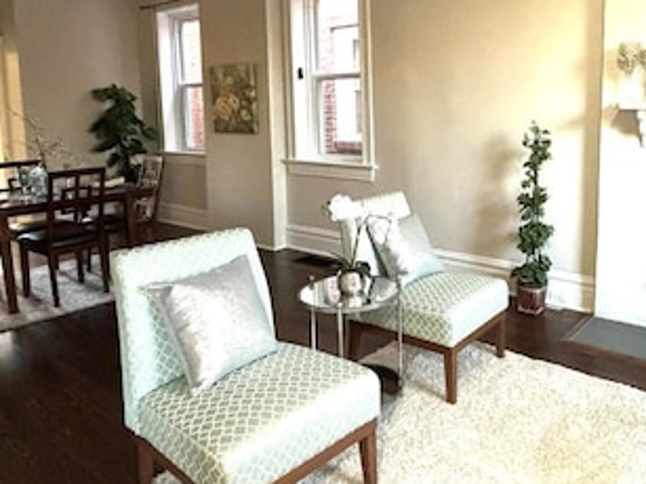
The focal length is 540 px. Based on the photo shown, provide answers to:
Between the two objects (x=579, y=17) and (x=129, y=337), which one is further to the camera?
(x=579, y=17)

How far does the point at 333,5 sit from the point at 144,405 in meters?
3.97

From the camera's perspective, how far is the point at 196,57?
673 centimetres

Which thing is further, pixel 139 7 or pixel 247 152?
pixel 139 7

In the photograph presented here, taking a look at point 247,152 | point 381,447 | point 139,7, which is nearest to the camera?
point 381,447

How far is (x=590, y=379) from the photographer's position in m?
2.59

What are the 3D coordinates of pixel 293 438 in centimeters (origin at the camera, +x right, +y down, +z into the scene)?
(-6, 57, 177)

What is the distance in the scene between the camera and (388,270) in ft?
9.17

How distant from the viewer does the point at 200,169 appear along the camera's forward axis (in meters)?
6.73

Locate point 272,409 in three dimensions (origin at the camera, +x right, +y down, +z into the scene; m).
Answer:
(-0.12, 0.49, 1.78)

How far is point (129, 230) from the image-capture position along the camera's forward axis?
15.6 feet

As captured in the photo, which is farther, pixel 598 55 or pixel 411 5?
pixel 411 5

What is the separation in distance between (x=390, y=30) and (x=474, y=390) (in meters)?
2.86

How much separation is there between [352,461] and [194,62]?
5.67m

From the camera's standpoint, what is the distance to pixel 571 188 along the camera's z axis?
10.9 ft

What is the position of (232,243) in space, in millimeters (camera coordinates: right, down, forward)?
(-316, -15, 2214)

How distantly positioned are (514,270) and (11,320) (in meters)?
3.33

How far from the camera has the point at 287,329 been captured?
141 inches

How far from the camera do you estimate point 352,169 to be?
4793 mm

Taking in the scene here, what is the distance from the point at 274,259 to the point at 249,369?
3264mm

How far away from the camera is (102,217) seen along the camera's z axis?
4574 millimetres

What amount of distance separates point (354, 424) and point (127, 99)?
600 centimetres

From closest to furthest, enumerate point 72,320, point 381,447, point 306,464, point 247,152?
point 306,464, point 381,447, point 72,320, point 247,152
